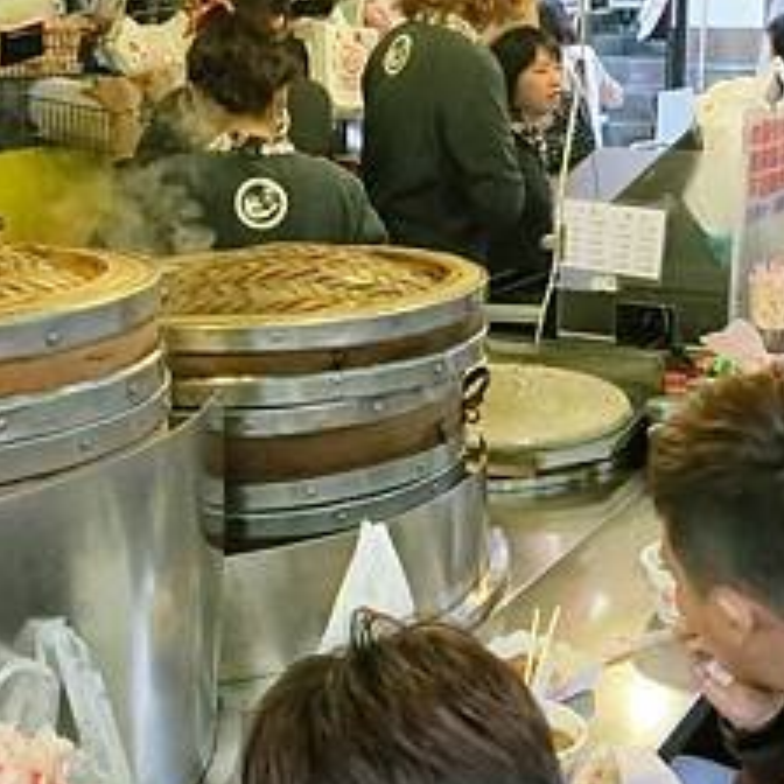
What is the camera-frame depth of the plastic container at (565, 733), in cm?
159.7
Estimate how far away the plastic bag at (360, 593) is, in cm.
169.7
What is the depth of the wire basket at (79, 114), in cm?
386.9
